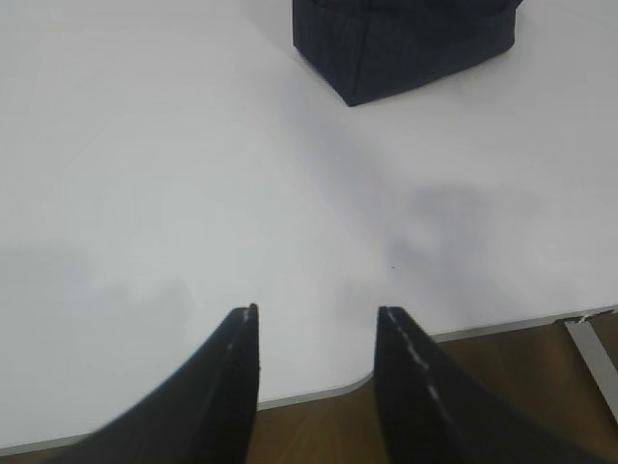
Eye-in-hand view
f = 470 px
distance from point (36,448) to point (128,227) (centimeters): 19.8
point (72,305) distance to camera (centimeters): 41.2
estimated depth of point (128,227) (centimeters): 46.4
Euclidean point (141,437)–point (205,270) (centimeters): 37.4
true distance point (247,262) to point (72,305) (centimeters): 15.3
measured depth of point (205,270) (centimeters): 43.7
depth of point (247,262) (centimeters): 44.4
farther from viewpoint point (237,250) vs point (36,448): point (237,250)
